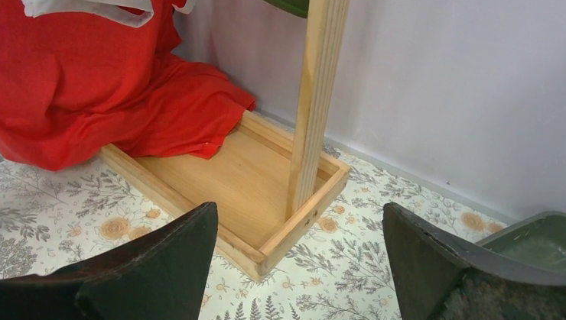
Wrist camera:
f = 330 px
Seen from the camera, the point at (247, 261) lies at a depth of 43cm.
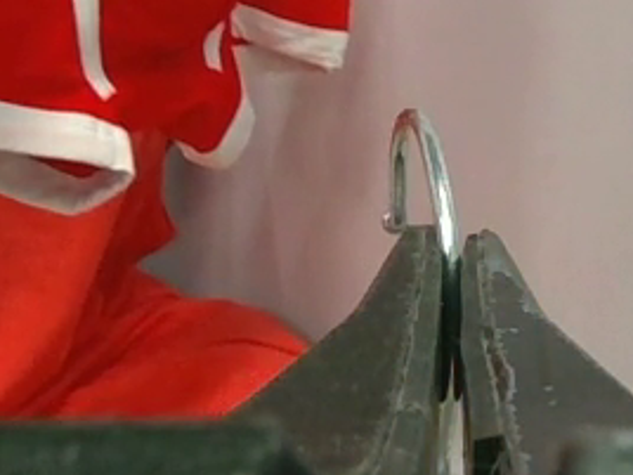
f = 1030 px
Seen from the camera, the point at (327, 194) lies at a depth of 68cm.
